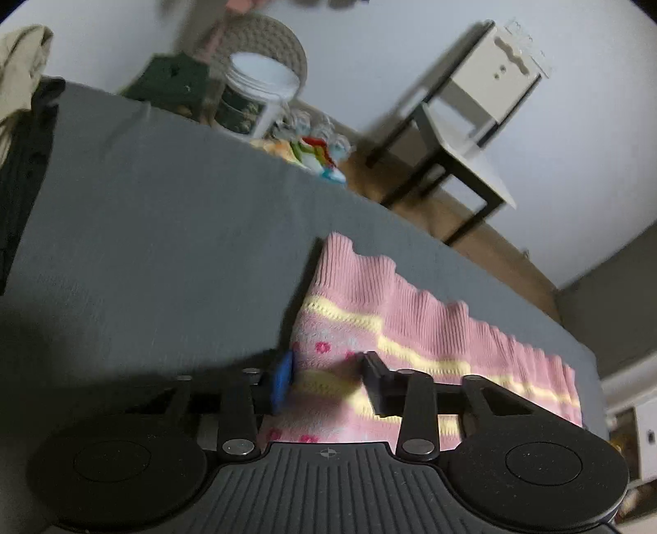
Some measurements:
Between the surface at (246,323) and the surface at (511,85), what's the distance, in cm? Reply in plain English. The distance separating the surface at (246,323) and the surface at (511,85) is roughly 147.8 centimeters.
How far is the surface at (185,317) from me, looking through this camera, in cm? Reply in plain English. The camera sees the surface at (185,317) at a depth of 14.0 centimeters.
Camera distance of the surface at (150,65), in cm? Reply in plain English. The camera sees the surface at (150,65) at a depth of 60.5 centimeters.
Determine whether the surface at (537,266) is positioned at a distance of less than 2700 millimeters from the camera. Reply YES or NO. YES
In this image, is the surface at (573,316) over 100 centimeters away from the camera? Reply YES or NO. YES
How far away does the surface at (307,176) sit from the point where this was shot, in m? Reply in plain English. From the viewpoint of this photo, the surface at (307,176) is 0.248 meters away.
